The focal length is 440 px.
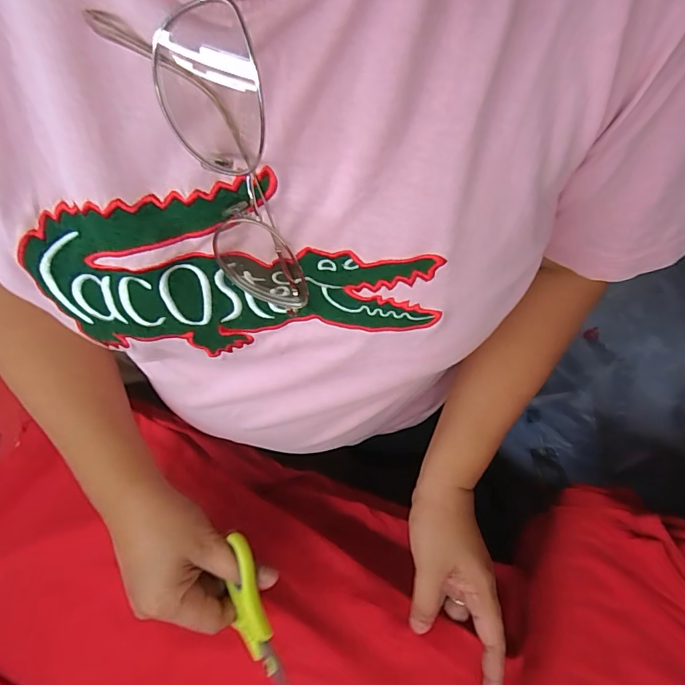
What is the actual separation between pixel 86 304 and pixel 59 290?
1.4cm

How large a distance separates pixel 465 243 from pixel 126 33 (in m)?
0.156

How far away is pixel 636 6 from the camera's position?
15.8 cm

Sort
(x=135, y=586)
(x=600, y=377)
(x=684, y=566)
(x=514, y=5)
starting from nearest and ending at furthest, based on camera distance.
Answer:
(x=514, y=5), (x=135, y=586), (x=684, y=566), (x=600, y=377)

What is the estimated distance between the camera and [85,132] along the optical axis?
0.577 feet

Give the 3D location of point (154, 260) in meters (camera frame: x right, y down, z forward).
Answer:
(-0.086, -0.038, 0.210)

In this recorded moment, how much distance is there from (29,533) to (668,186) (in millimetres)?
646

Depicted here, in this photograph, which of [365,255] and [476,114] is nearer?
[476,114]

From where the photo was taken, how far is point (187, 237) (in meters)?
0.208

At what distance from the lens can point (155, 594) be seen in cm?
33.7

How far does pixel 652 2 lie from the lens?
157mm

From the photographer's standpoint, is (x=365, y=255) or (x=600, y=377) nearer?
(x=365, y=255)

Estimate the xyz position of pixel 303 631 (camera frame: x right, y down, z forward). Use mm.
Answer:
(-32, 248, 384)

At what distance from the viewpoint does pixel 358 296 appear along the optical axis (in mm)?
225

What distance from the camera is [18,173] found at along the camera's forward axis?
0.644ft

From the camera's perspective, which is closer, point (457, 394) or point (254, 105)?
point (254, 105)

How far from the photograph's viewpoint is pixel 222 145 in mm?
181

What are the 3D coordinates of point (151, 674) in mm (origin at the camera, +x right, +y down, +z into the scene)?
(-183, 322, 443)

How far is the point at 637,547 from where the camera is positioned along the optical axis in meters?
0.402

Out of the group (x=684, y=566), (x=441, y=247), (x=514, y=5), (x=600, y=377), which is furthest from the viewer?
(x=600, y=377)

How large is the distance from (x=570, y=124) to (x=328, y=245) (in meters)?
0.121

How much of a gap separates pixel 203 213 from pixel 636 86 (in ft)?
0.647

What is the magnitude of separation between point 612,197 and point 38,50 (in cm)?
27.8
